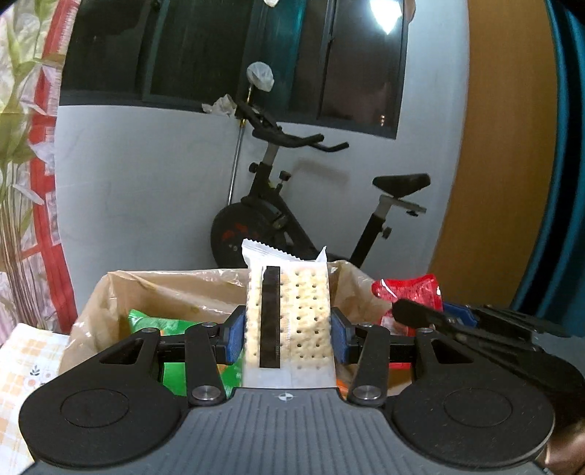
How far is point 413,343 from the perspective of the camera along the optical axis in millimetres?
87

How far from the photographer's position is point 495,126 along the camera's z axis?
0.521 metres

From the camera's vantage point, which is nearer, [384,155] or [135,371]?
[135,371]

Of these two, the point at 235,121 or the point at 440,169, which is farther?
the point at 235,121

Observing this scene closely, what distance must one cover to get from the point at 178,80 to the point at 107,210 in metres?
0.792

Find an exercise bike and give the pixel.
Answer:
(293, 212)

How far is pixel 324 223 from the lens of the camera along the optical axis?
145.4cm

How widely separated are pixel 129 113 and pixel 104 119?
12.6cm

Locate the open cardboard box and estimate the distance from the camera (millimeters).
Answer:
(121, 289), 243 millimeters

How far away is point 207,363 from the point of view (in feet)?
0.239

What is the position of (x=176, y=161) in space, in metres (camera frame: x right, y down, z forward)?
(-0.536, -0.420, 1.209)

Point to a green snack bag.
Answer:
(161, 325)

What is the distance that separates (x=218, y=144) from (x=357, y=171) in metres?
0.780

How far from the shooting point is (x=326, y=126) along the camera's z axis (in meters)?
1.385

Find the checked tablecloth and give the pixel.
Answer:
(26, 362)

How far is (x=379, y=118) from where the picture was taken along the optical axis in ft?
4.126

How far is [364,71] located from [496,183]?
1.051 m

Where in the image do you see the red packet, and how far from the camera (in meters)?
(410, 292), 0.189 meters

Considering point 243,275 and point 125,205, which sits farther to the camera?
point 125,205

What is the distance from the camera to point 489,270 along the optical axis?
63.2cm

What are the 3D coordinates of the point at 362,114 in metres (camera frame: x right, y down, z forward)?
(0.410, -0.718, 1.306)

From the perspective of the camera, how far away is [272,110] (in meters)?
1.574
